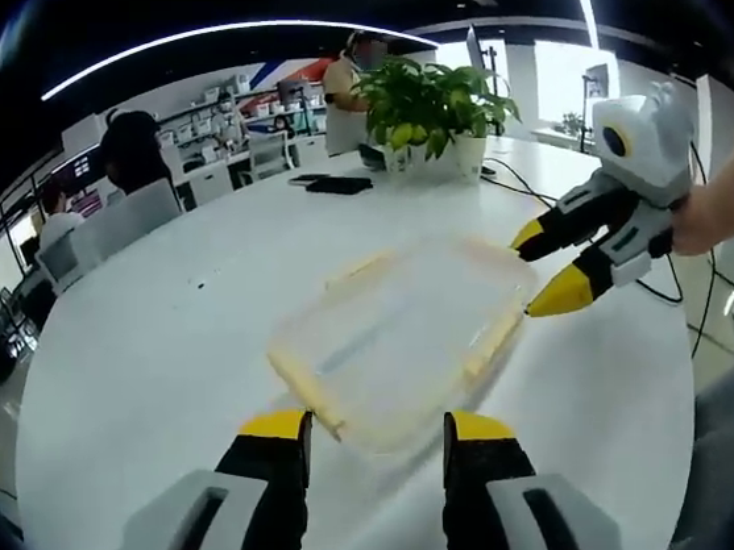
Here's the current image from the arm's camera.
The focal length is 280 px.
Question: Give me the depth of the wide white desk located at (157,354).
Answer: 0.242 m

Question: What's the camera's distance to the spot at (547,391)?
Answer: 0.164 m

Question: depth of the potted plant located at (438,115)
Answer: 0.511 m

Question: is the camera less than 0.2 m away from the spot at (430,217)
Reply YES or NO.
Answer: NO

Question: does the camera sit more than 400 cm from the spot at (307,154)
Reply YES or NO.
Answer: NO

